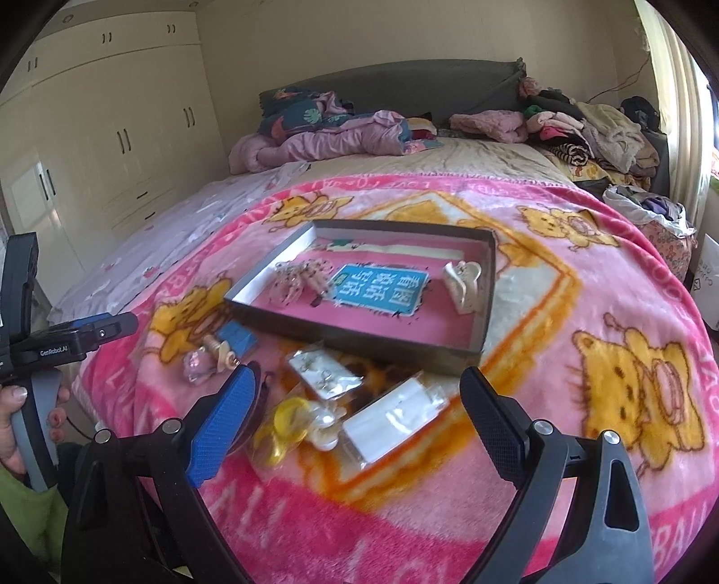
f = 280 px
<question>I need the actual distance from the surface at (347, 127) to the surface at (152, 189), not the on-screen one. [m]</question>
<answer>1.837m</answer>
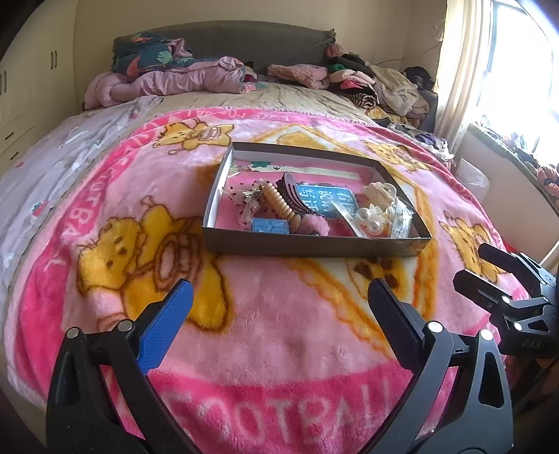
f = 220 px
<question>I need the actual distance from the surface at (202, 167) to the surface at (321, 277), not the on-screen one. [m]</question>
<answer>0.287m</answer>
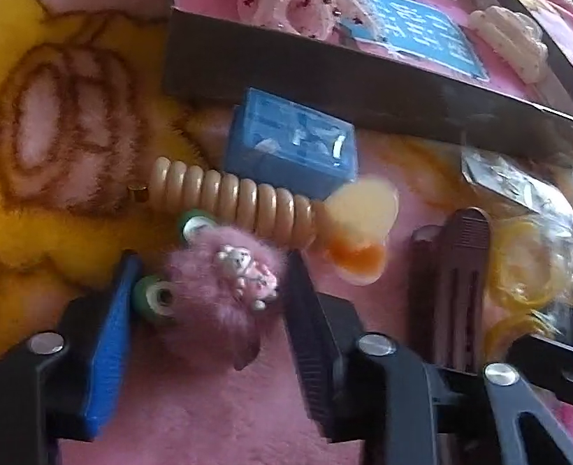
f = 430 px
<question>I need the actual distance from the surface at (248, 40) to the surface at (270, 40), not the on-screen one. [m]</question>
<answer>0.008m</answer>
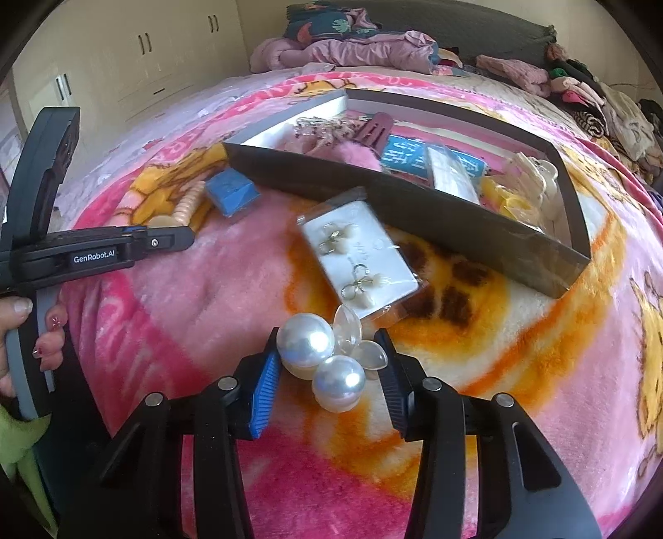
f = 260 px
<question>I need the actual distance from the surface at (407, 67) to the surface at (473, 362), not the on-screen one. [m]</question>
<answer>1.261m</answer>
